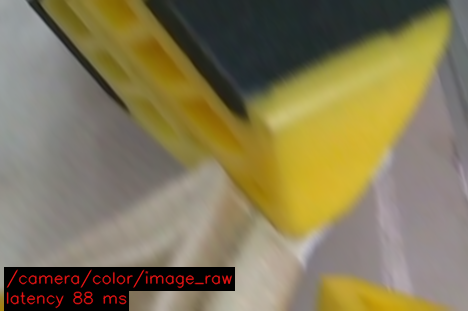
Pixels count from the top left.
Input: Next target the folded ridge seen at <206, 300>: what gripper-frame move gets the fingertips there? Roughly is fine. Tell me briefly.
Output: Head 0 cm right, 1 cm up and 1 cm back.
